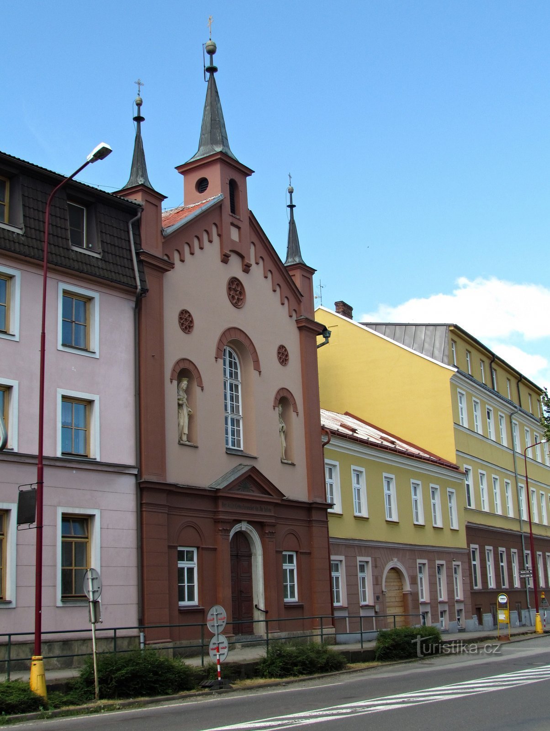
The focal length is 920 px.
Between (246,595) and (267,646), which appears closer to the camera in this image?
(267,646)

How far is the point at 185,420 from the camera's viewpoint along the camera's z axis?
81.1 ft

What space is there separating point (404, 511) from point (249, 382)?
43.1ft

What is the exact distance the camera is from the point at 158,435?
23.3m

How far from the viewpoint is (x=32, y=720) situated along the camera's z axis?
48.5ft

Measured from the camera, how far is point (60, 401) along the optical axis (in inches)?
831

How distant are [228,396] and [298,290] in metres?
5.63

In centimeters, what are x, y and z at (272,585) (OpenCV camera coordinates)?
(-6, 643, 2669)

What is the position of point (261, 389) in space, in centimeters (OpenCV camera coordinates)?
(-40, 74, 2812)

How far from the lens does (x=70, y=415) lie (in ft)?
70.5

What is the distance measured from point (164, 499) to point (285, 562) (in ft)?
21.1

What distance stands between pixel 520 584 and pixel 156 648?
3427 centimetres

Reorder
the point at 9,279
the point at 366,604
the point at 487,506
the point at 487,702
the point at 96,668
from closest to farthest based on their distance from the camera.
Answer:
the point at 487,702
the point at 96,668
the point at 9,279
the point at 366,604
the point at 487,506

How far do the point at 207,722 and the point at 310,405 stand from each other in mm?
17846

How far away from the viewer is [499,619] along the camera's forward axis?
116ft

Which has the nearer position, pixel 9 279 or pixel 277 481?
pixel 9 279

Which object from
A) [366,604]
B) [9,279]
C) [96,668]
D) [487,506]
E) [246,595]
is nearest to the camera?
[96,668]

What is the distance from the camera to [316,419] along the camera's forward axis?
1206 inches

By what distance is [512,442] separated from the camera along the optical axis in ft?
178

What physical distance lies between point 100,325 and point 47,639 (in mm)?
7485

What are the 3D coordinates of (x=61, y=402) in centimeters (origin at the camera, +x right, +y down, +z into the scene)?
(-496, 86, 2128)

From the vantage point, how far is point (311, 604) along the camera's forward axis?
1115 inches
